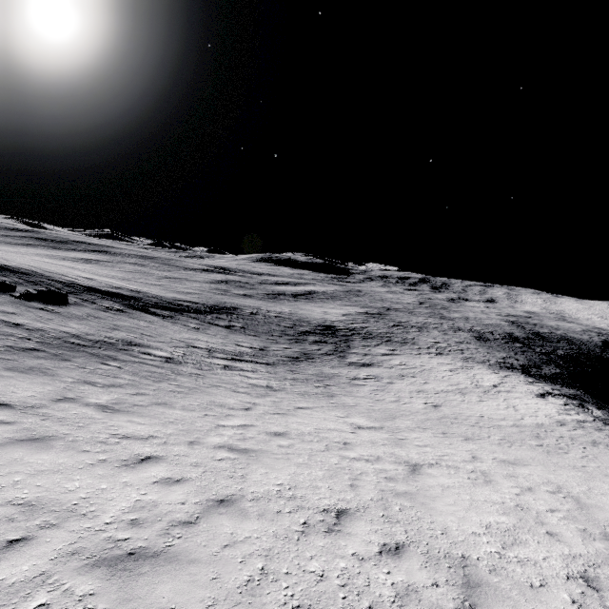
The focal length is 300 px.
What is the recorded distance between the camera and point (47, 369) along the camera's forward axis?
10.4 metres

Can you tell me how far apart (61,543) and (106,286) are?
3333 centimetres

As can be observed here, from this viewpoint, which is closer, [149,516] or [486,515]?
[149,516]

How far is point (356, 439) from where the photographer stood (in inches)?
417

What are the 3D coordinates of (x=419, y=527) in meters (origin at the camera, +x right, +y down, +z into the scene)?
(2.21, 4.31, 5.88)

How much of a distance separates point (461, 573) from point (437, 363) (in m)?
27.1

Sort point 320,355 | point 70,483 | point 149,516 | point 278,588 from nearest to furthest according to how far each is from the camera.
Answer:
point 278,588 → point 149,516 → point 70,483 → point 320,355

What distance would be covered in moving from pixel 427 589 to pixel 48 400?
31.8ft

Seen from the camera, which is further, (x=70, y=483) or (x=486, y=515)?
(x=486, y=515)

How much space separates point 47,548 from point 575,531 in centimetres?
965

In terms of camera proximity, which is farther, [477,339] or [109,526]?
[477,339]

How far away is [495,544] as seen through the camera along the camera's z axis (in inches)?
225

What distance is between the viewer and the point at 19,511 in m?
4.22

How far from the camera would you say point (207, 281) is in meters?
64.9

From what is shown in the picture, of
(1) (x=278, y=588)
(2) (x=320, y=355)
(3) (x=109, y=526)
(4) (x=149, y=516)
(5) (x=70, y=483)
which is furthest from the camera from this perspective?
(2) (x=320, y=355)

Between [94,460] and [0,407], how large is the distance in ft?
11.0

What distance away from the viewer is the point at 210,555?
4.16 m

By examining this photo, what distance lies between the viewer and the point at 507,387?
23266mm

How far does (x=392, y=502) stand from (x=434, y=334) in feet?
136

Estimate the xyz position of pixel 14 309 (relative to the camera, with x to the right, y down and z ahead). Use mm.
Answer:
(-15820, 286, 16625)

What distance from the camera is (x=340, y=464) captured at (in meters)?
8.21

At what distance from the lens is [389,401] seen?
17766 millimetres

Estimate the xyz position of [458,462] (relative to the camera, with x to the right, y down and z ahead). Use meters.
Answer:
(4.93, 5.09, 9.77)
